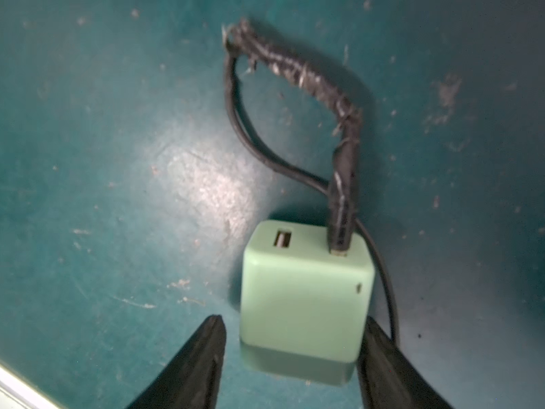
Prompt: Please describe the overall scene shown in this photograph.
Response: A pale green, block-shaped device rests on a worn, dark teal surface marked with scratches and specks. A black cable, partly wrapped in what looks like dark tape, is plugged into its upper side. Two dark gripper fingers reach in from the bottom edge of the view.

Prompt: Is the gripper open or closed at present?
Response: The gripper is open, with its two fingers apart.

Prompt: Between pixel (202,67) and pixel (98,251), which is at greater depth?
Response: pixel (98,251)

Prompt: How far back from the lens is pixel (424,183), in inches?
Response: 3.1

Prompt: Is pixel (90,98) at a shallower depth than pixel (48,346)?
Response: Yes

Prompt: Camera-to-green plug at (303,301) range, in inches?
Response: 2.8

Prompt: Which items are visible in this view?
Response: Pale green block-shaped device, black cable, dark gripper fingers, teal surface

